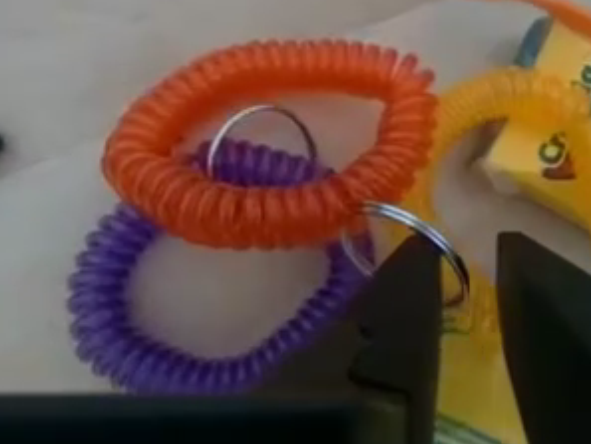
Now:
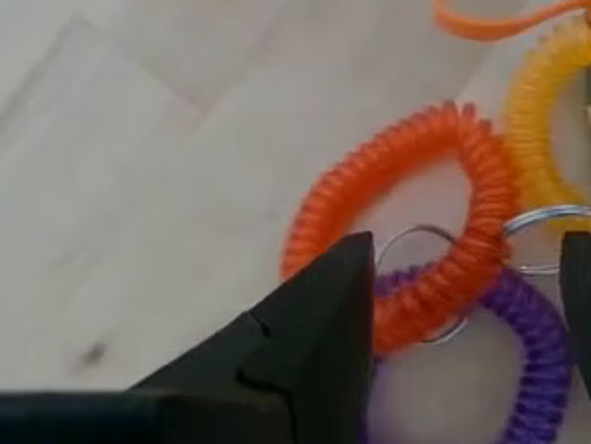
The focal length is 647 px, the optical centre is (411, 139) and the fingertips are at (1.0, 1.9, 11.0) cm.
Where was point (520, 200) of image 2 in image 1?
[417, 171]
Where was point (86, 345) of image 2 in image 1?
out of view
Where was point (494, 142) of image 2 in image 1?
[425, 100]
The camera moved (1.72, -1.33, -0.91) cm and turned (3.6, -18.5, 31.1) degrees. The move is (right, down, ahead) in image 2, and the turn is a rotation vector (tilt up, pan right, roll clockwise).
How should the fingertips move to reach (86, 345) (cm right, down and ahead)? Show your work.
Match in image 1: out of view, so can't triangulate
Estimated depth ≈ 14.7 cm
Right of the camera = (x − centre x) × depth ÷ focal length = (86 − 411) × 14.7 ÷ 647 = -7.4 cm
Down from the camera = (y − centre y) × depth ÷ focal length = (345 − 139) × 14.7 ÷ 647 = 4.7 cm
Offset = (right, down, depth) − fingertips = (-7.4, 4.7, 14.7) − (1.0, 1.9, 11.0) = (-8.4, 2.8, 3.7) cm
Is that point where the fingertips would close? no
